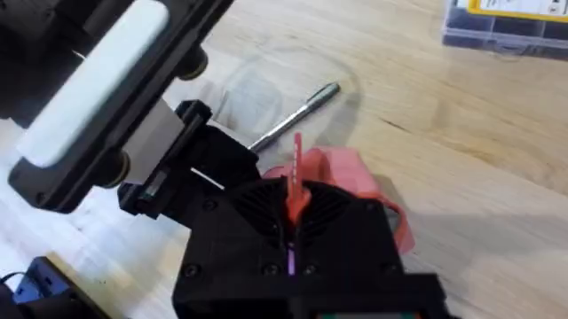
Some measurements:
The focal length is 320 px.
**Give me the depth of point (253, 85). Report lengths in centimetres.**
42.6 centimetres.

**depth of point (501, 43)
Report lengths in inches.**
12.8 inches.

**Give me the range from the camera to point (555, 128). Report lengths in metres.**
0.317 metres.

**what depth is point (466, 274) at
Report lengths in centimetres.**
31.5 centimetres.

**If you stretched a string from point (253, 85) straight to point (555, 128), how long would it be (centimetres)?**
33.2 centimetres.

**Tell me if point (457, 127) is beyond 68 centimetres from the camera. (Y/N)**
N.

